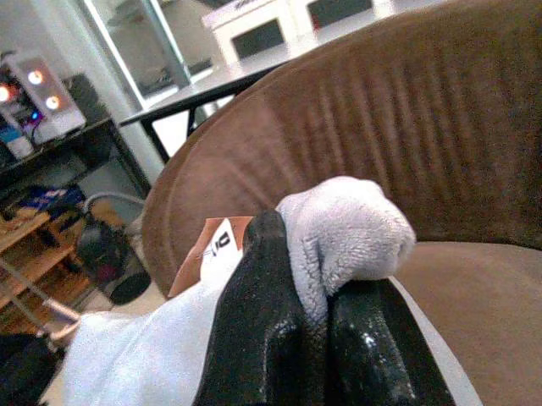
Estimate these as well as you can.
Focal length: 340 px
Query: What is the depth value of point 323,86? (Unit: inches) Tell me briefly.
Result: About 23.9 inches.
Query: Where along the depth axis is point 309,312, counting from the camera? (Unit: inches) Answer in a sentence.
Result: The camera is 2.4 inches from point 309,312.
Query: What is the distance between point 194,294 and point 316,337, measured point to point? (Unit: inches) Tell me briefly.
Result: Looks like 2.6 inches.
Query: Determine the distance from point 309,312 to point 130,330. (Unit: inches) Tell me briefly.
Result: ~3.9 inches
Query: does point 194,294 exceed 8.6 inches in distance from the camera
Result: Nope
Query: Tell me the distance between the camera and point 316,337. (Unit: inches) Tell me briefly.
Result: Depth: 2.4 inches.
